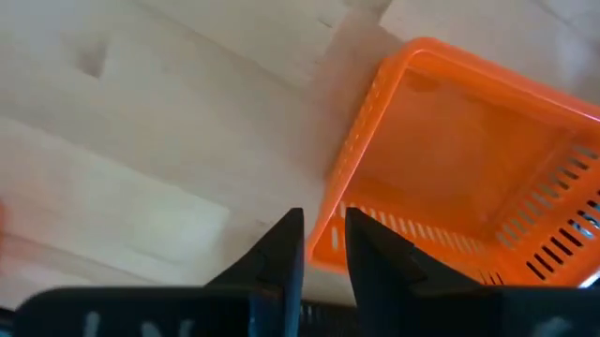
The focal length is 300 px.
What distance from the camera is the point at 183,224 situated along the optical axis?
209 millimetres

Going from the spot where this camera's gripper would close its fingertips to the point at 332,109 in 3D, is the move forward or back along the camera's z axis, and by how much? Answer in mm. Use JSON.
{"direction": "forward", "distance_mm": 53}

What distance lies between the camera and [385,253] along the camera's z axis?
2.78 inches

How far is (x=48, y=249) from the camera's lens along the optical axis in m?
0.23

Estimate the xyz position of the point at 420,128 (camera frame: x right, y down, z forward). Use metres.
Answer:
(0.067, -0.021, 0.166)

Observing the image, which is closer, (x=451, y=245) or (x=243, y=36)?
(x=243, y=36)

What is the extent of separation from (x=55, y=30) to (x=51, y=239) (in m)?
0.16

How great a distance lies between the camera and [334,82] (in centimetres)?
15.6

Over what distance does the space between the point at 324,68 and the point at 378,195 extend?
83 mm

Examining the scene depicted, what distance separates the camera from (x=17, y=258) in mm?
237

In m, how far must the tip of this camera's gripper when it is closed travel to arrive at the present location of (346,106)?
0.07

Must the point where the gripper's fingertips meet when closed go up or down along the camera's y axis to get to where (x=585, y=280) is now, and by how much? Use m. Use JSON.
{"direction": "down", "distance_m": 0.040}

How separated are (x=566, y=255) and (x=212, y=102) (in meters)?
0.21

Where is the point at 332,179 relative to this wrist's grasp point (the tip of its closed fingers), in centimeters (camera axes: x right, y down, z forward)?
(1.0, -1.1, 7.3)

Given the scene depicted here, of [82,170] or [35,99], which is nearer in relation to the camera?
[35,99]

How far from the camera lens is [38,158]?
0.19 m

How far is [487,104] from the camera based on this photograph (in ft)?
0.52

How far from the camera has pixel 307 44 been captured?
5.81 inches

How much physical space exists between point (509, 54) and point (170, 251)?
0.791ft

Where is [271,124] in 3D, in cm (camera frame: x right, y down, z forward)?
(-1.5, -2.4, 16.9)

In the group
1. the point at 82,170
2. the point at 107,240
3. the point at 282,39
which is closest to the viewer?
the point at 282,39

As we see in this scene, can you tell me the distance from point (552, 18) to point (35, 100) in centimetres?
26.9

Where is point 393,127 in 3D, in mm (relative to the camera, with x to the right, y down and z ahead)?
(52, -22, 166)

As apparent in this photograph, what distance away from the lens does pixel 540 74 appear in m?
0.15

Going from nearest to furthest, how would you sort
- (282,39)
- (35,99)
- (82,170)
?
(282,39)
(35,99)
(82,170)

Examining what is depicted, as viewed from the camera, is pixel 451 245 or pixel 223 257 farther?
pixel 223 257

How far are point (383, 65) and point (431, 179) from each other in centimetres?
7.8
